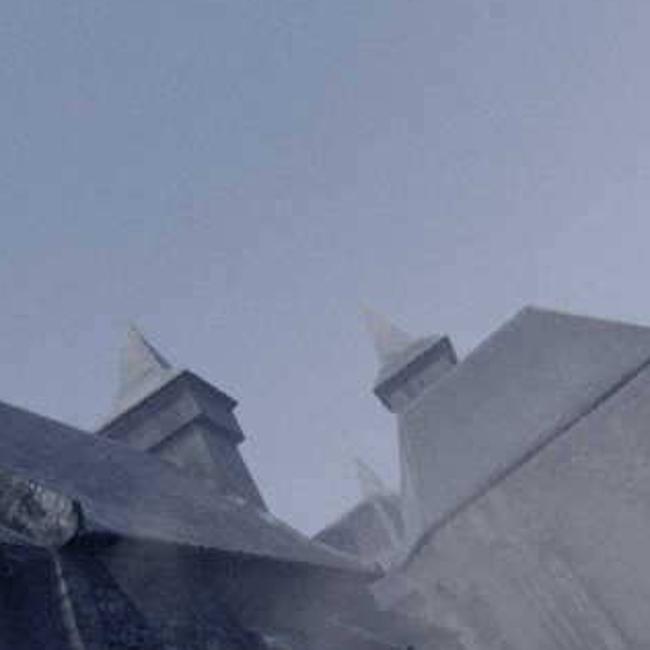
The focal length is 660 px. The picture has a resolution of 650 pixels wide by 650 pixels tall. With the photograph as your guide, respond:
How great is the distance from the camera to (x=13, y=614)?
7.85 meters

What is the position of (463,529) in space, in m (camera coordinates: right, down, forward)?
(4.25, 6.29, 22.96)

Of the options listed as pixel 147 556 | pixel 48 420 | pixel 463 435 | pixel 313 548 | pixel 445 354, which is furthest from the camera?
pixel 445 354

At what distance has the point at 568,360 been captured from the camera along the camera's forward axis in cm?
2363

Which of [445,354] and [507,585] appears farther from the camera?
[445,354]

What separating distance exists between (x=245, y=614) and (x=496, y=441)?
45.5ft

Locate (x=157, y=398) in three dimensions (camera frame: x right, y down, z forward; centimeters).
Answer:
(-592, 242, 2308)

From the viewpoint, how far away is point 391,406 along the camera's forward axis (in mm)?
32836

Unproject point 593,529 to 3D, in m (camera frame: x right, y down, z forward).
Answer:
(7.63, 5.70, 21.33)

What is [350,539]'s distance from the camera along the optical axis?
1242 inches

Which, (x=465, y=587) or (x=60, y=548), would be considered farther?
(x=465, y=587)

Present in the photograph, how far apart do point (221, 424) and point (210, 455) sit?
170cm

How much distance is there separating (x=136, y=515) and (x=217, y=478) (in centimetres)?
1048

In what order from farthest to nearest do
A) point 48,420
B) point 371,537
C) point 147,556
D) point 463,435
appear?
point 371,537, point 463,435, point 48,420, point 147,556

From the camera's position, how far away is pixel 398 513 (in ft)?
104

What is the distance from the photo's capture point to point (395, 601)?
89.0ft

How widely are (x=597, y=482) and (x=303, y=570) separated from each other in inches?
427

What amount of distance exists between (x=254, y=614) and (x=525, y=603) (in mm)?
12692

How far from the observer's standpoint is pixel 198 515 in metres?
15.4

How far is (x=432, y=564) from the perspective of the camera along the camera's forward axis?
2361 cm

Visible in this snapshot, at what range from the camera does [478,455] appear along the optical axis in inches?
940

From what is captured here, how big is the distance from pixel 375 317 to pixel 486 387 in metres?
11.5

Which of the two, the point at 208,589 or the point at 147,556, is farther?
the point at 208,589
